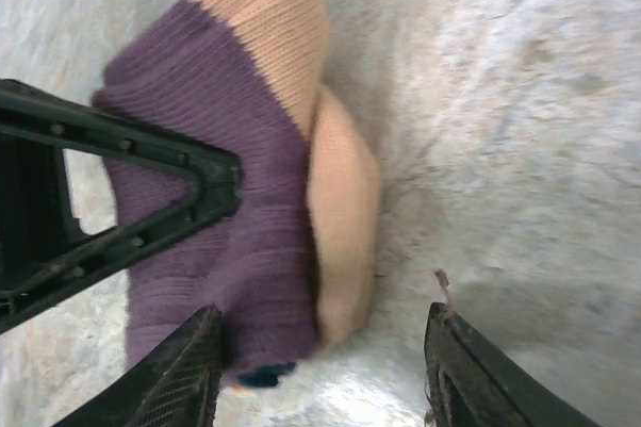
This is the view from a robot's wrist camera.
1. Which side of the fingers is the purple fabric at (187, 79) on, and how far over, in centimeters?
left: 3.4
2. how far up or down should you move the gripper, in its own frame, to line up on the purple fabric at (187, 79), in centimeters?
up: 4.9
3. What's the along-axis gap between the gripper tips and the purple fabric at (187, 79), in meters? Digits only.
0.032
